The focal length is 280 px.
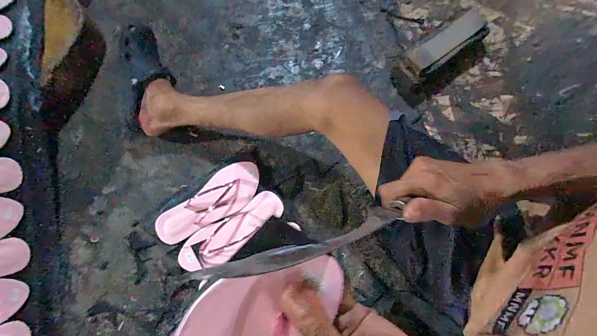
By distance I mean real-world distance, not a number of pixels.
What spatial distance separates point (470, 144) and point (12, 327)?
3.333 ft

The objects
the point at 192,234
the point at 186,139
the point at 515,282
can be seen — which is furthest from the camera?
the point at 186,139

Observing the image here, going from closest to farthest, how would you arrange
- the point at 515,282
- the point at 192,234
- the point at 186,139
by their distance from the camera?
1. the point at 515,282
2. the point at 192,234
3. the point at 186,139

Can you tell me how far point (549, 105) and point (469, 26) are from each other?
25.7 centimetres

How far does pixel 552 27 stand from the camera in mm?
680

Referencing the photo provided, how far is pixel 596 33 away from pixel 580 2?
86mm

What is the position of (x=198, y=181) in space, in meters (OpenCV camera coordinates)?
(-0.232, 0.031, 0.660)

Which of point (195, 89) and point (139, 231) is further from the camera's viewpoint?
point (195, 89)

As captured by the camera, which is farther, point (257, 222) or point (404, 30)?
point (404, 30)

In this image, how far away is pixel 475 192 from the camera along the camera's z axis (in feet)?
1.015

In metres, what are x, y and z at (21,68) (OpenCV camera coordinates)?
(-0.615, -0.220, 0.630)

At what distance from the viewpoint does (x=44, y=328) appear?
574 millimetres

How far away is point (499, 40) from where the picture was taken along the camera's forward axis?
0.679 meters

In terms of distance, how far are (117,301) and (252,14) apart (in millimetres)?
752

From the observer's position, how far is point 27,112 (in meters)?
0.627

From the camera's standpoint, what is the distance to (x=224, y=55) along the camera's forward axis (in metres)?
0.735

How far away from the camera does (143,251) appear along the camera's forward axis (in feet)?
2.049

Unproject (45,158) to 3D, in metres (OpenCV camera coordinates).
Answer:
(-0.564, -0.021, 0.634)

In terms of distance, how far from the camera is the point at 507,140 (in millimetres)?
629

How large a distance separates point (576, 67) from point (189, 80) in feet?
3.021

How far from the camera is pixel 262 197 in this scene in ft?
2.072

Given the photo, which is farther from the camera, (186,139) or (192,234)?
(186,139)

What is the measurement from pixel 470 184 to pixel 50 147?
823mm
